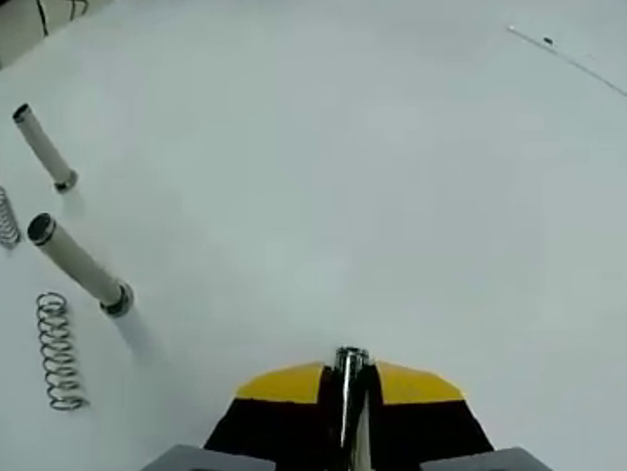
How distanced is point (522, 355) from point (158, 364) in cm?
14.2

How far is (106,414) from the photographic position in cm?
11.8

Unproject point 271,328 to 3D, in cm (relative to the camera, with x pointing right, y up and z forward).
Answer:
(-1.6, -3.5, 13.7)

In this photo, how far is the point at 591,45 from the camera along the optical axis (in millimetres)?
272

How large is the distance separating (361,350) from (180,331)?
71mm

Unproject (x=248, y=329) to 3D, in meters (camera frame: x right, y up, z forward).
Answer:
(-0.025, -0.036, 0.137)

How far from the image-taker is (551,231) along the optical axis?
6.00 inches

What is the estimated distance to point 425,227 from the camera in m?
0.159

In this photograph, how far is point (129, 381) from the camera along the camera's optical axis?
0.413 feet

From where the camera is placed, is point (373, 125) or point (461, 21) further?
point (461, 21)

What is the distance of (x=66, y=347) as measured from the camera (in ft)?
0.434

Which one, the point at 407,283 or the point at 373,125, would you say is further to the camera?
the point at 373,125

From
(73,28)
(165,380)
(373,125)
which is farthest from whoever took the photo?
(73,28)

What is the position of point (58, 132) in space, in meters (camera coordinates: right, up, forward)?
(-0.194, 0.073, 0.220)

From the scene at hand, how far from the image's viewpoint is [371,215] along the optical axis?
16.4 cm

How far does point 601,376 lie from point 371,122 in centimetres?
17.7

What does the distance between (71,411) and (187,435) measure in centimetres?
5.6

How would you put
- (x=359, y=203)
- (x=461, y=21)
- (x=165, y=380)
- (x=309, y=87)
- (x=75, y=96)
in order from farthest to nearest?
(x=461, y=21), (x=75, y=96), (x=309, y=87), (x=359, y=203), (x=165, y=380)

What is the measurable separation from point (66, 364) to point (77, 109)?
0.200 meters

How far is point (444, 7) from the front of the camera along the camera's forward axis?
300 mm

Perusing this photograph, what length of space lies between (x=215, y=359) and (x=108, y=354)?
0.049 metres

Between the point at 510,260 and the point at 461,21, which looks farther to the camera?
the point at 461,21

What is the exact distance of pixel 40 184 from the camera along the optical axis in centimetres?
19.1
